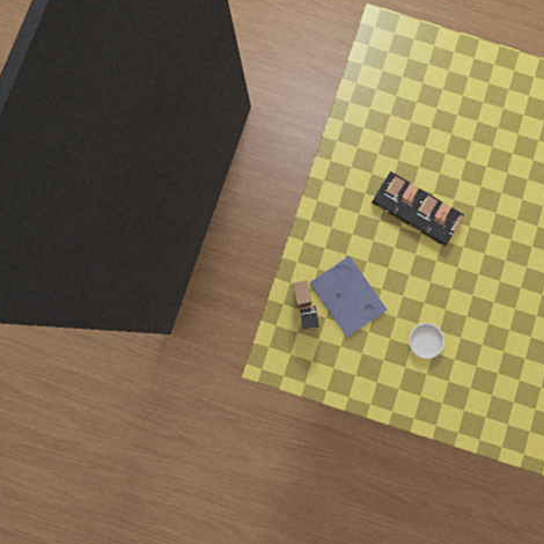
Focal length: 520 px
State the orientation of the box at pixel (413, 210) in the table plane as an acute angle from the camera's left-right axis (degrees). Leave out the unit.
32

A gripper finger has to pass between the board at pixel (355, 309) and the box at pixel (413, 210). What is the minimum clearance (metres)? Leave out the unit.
0.121

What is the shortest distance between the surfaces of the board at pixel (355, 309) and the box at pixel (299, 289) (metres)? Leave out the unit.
0.008

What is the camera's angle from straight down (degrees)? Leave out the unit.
9

